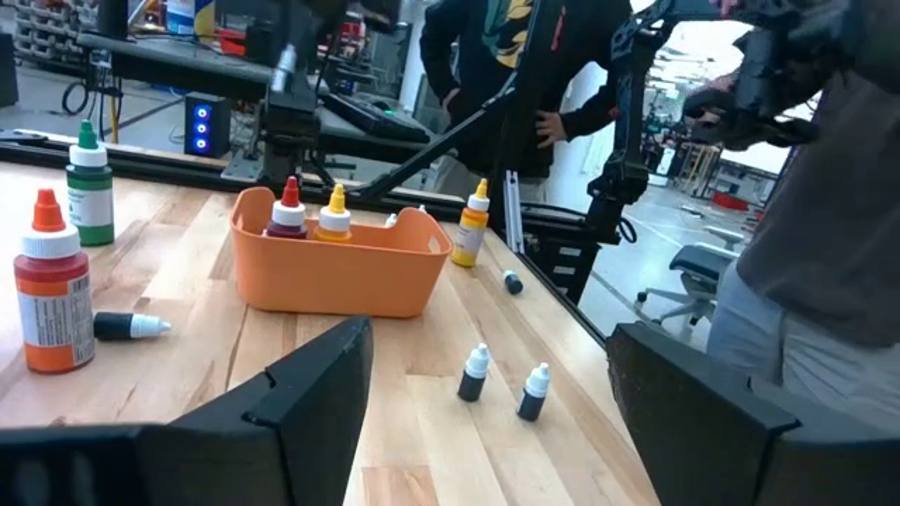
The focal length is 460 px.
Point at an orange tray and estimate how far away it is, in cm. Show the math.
Location: (370, 276)
Opposite edges: (234, 244), (439, 273)
Span in pixels = √((439 - 234)² + (273 - 244)²) = 207 px
Real span ≈ 18.7 cm
Depth = focal length · real span / span in pixels = 460 · 18.7 / 207 = 41.6 cm
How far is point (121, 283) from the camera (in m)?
0.419
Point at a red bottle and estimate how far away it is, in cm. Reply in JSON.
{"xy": [51, 262], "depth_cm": 28.3}
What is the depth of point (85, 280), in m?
0.301
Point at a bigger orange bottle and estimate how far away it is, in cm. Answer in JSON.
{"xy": [473, 222], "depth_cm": 63.5}
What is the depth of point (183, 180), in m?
0.651
